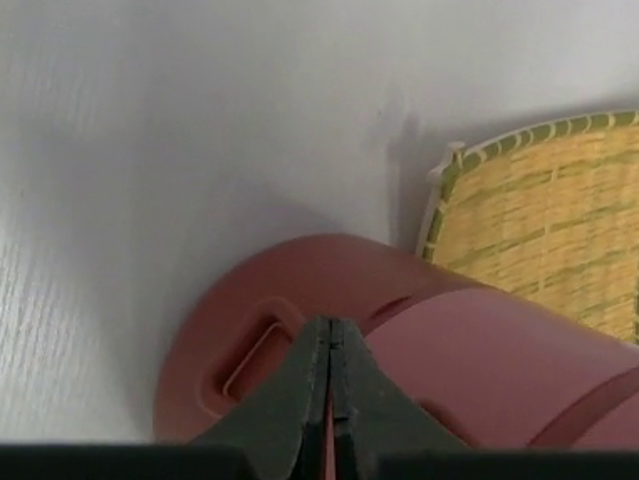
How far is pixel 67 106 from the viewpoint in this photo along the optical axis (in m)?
0.218

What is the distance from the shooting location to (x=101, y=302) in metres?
0.243

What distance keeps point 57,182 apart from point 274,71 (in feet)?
0.296

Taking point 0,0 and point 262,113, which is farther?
point 262,113

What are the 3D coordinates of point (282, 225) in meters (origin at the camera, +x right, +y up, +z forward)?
(-0.015, 0.006, 0.277)

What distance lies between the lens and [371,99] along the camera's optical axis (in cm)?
28.5

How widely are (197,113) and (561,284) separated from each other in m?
0.258

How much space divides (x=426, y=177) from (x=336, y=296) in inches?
4.16

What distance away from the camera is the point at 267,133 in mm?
262

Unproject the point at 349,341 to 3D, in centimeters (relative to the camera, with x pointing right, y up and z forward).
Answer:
(0.6, -2.0, 12.8)

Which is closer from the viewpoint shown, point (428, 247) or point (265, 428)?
point (265, 428)

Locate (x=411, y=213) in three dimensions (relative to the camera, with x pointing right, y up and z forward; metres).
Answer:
(0.045, 0.013, 0.316)

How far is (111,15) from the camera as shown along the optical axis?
0.219m

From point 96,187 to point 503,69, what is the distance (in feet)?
0.671

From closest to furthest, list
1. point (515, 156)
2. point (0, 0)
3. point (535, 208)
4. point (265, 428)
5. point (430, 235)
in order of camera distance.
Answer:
1. point (265, 428)
2. point (0, 0)
3. point (430, 235)
4. point (515, 156)
5. point (535, 208)

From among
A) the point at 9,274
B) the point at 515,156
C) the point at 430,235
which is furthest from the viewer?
the point at 515,156

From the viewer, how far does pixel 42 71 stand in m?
0.212

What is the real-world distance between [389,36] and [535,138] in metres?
0.107

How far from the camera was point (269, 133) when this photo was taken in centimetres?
26.2

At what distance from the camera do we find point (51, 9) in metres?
0.208

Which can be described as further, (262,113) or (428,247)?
(428,247)

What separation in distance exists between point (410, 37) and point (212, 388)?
0.558 ft

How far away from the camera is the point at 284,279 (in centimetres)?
25.4
